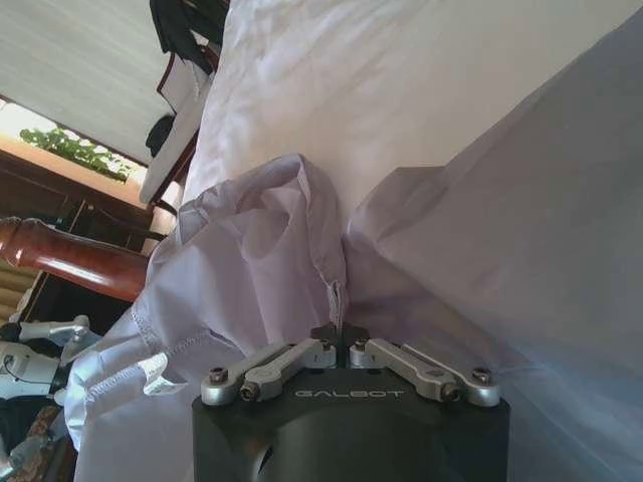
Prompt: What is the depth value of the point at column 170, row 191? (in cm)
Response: about 444.2 cm

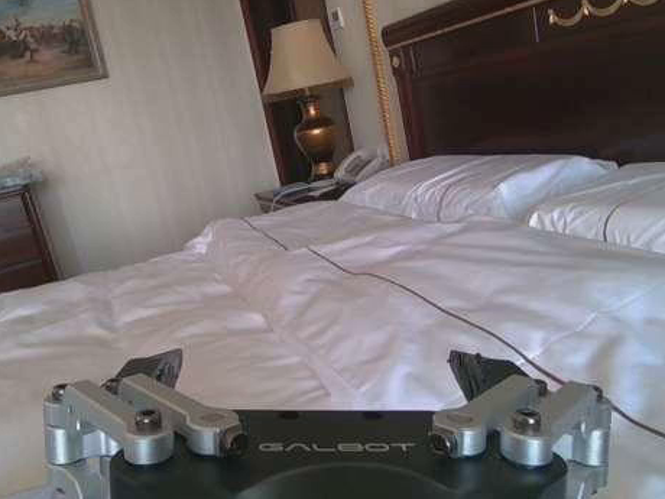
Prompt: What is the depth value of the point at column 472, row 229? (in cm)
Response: about 110.6 cm

